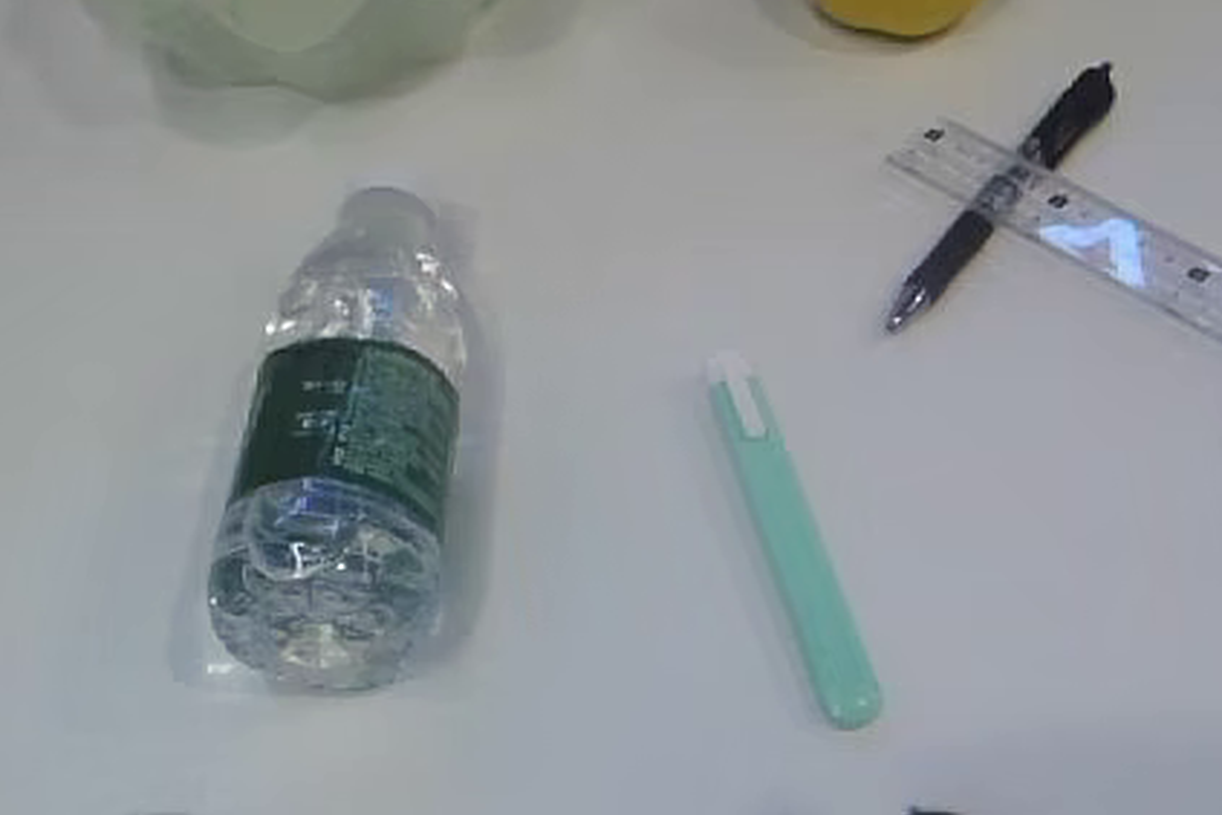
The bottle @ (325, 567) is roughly 56 mm across.
